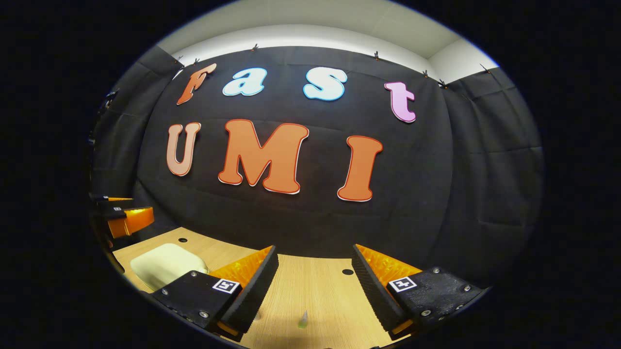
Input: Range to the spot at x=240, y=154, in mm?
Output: 584 mm
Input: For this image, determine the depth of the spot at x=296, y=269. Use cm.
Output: 54.5 cm
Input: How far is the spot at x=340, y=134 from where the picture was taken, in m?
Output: 0.592 m
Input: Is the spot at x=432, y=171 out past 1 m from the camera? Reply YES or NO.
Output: NO
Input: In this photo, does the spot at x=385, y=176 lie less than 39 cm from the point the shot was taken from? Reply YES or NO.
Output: NO
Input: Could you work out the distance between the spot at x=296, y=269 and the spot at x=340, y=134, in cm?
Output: 65.8 cm
